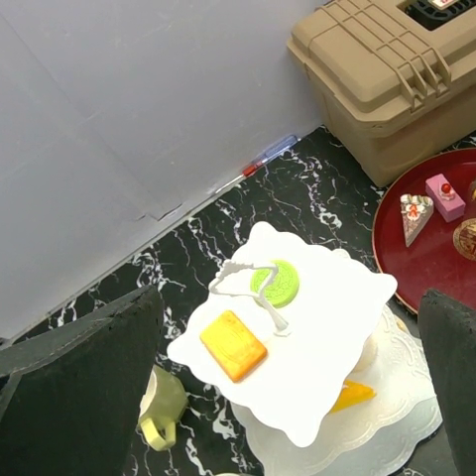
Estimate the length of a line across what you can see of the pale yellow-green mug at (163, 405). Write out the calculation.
Actual span ≈ 9.3 cm
Endpoints: (150, 446), (173, 374)
Span in pixels = sqrt((173 - 150)^2 + (446 - 374)^2) = 76 px
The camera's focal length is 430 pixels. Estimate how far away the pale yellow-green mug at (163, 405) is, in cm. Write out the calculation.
Depth = focal length * actual span / span in pixels = 430 * 9.3 / 76 = 52.6 cm
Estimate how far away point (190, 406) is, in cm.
60.8
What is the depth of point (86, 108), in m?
0.595
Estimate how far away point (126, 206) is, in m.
0.732
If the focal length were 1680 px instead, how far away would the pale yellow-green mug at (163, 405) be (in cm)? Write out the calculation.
Depth = focal length * actual span / span in pixels = 1680 * 9.3 / 76 = 205.6 cm
